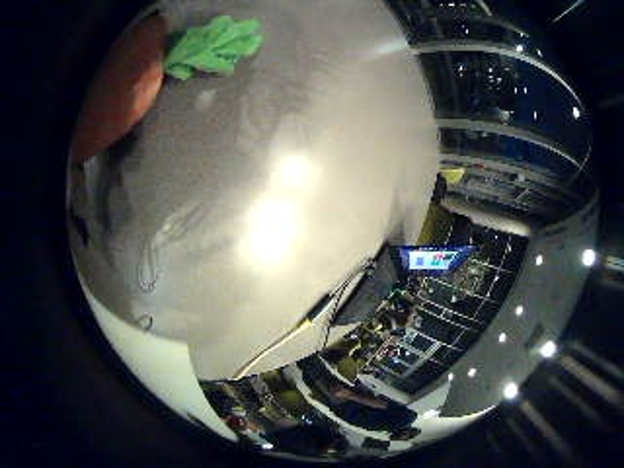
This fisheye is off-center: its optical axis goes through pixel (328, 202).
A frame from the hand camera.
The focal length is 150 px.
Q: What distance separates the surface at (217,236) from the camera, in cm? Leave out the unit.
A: 10.7
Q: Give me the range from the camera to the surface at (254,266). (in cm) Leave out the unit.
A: 13.8
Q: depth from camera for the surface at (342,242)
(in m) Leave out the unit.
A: 0.237
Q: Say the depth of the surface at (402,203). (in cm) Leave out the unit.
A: 40.5
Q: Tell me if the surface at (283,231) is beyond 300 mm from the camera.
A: no
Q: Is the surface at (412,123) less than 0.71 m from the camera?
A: yes
